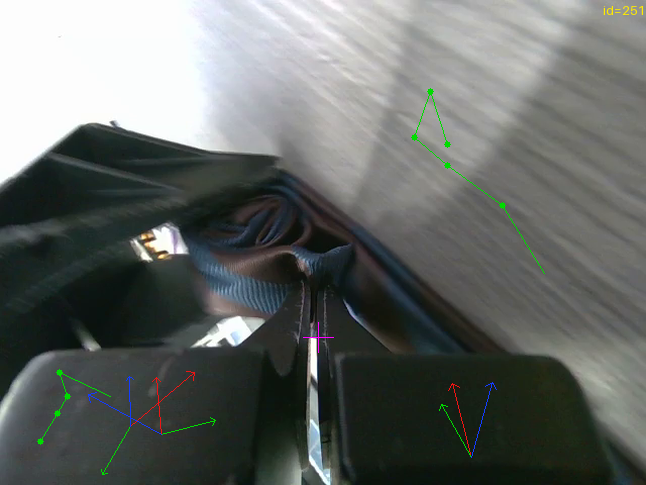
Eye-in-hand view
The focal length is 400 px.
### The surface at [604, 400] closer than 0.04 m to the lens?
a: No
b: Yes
a: No

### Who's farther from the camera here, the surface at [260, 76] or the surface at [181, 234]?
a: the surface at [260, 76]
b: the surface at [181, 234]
b: the surface at [181, 234]

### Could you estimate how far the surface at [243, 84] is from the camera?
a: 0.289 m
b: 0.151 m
b: 0.151 m

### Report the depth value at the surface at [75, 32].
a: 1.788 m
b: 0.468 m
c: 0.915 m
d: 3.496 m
b: 0.468 m

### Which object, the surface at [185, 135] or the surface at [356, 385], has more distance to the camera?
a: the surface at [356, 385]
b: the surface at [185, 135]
b: the surface at [185, 135]

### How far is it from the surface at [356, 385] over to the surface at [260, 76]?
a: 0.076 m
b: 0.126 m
b: 0.126 m

